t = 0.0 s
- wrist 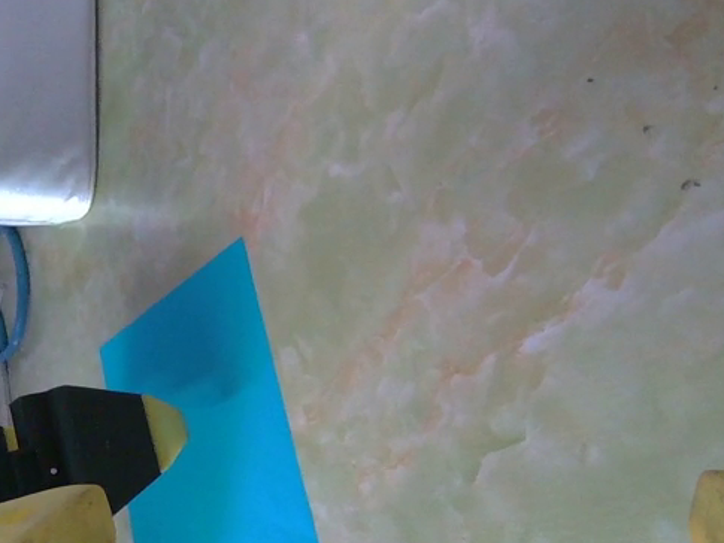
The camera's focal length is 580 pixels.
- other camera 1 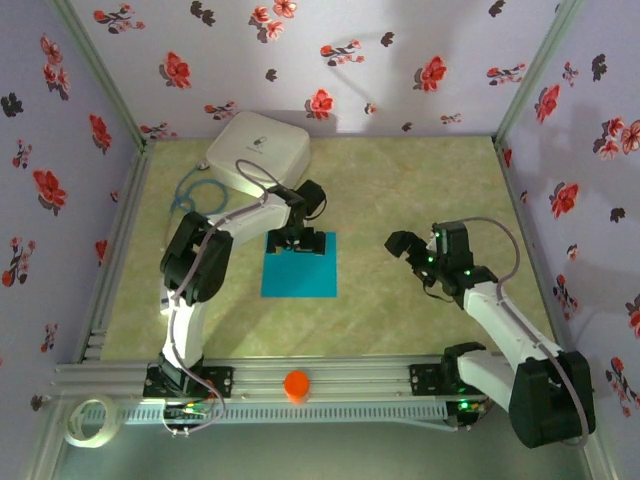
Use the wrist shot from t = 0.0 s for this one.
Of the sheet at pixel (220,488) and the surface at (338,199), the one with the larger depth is the sheet at pixel (220,488).
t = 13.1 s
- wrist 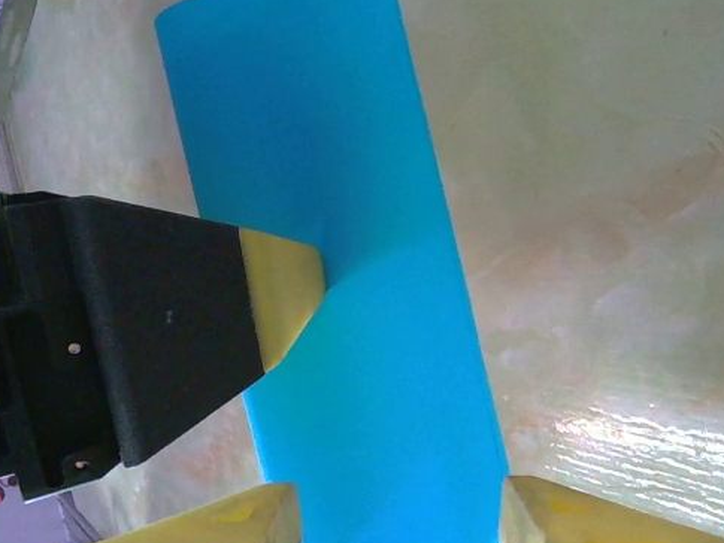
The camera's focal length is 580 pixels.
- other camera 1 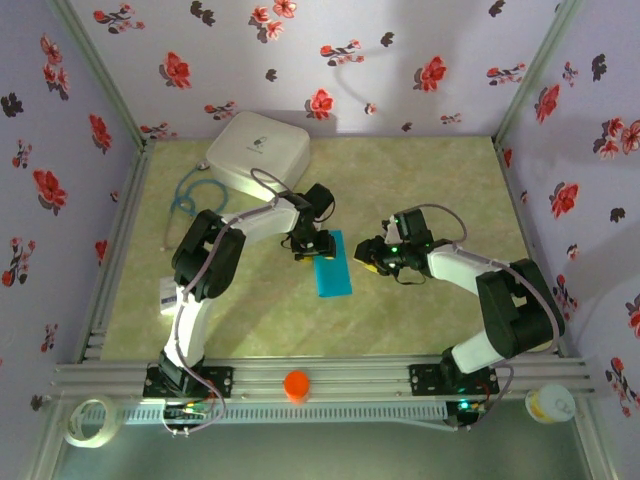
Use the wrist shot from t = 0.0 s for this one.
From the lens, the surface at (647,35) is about 15.3cm away.
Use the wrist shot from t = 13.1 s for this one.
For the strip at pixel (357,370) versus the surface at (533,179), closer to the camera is the surface at (533,179).
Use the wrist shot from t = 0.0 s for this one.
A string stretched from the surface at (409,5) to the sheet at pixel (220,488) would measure 25.1cm.
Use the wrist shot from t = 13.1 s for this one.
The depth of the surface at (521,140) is 11.9cm.
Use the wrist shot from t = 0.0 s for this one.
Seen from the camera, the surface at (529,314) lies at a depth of 17.9cm.
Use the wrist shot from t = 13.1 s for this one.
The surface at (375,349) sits 16.2cm from the camera.
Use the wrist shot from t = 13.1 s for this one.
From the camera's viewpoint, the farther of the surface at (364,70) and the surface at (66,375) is the surface at (364,70).
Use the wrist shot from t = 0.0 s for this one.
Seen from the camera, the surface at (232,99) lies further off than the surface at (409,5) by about 8.2cm.
